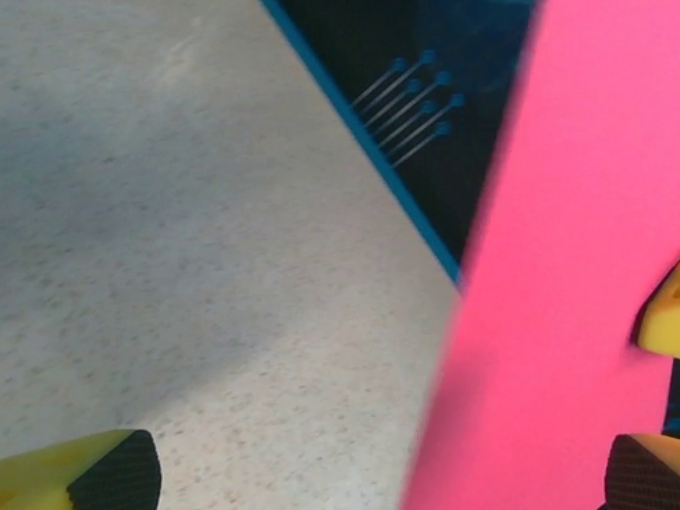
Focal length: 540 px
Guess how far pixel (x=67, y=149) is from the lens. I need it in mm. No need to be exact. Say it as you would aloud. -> three hundred ninety-two millimetres
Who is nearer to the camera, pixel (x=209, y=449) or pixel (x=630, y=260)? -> pixel (x=630, y=260)
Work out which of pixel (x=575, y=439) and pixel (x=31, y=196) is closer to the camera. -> pixel (x=575, y=439)
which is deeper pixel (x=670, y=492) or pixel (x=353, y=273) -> pixel (x=353, y=273)
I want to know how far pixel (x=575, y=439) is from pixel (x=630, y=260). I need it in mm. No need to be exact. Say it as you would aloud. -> sixty millimetres
